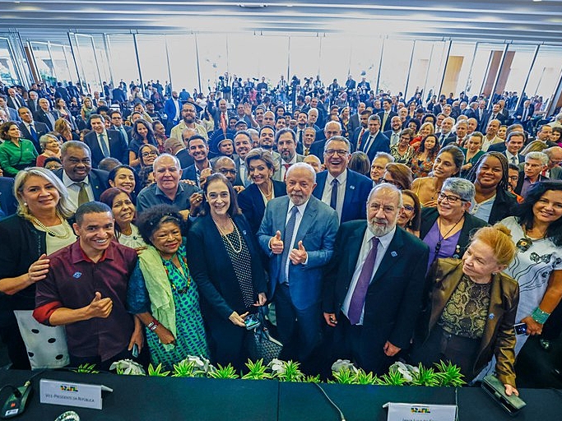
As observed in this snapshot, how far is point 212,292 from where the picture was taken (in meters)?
2.10

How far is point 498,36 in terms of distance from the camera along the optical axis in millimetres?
12851

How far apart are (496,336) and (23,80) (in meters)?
23.8

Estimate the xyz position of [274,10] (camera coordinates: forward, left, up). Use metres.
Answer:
(9.02, 0.21, 6.09)

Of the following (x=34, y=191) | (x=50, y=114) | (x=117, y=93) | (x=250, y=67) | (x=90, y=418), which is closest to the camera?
(x=90, y=418)

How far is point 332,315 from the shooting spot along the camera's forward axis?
7.45 feet

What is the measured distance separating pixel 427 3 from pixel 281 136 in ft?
21.6

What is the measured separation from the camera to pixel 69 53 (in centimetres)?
1840

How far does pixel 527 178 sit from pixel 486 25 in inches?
385

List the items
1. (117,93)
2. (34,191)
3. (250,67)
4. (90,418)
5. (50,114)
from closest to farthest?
(90,418) → (34,191) → (50,114) → (117,93) → (250,67)

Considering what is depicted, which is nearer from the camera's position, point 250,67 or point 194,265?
point 194,265

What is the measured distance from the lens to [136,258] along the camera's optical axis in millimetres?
1875

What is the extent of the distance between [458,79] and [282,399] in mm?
23940

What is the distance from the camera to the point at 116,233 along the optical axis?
2146 mm

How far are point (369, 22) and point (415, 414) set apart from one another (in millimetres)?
12549

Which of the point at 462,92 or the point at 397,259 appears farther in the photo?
the point at 462,92

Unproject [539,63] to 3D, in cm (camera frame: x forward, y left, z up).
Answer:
(1680, -1449, 824)

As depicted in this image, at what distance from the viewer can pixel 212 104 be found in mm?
10398

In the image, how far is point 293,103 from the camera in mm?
16478

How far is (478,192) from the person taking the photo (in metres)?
2.76

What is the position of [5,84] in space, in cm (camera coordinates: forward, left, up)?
(1664, 1563, 715)

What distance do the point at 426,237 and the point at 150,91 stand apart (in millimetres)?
17101
